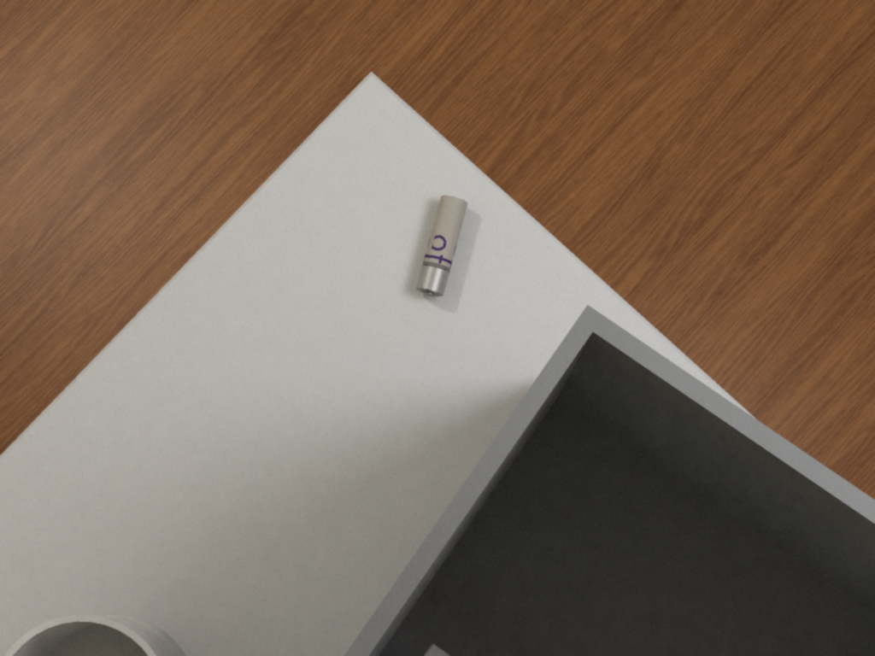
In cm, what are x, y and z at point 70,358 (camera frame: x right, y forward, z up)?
(-31.1, 158.9, -2.6)

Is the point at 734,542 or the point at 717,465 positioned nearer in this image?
the point at 717,465

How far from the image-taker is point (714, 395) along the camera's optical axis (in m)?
0.73

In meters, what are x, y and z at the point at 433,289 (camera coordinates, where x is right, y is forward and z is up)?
(-0.002, 0.943, 0.020)

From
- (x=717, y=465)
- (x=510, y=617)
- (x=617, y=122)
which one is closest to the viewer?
(x=717, y=465)

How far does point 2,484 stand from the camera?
0.94 m

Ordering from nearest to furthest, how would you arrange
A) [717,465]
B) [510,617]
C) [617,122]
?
[717,465], [510,617], [617,122]

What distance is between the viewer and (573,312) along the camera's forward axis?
95.5cm

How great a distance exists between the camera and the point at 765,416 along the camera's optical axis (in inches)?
62.22

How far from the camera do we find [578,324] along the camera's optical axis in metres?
0.73

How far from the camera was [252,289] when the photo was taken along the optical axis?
0.96 metres

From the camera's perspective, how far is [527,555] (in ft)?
3.06

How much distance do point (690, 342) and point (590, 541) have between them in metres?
0.68

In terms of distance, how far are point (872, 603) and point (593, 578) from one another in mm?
136

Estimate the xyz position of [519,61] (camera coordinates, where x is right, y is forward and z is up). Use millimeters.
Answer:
(71, 1628, 231)

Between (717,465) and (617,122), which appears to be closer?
(717,465)

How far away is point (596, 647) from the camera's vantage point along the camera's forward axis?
927 mm

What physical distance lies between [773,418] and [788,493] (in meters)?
0.81

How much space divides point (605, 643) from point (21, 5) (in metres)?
0.95

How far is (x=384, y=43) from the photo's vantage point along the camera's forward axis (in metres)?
1.63

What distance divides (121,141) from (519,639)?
2.693 feet

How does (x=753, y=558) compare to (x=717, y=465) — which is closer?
(x=717, y=465)

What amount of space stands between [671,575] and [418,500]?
13.1 cm
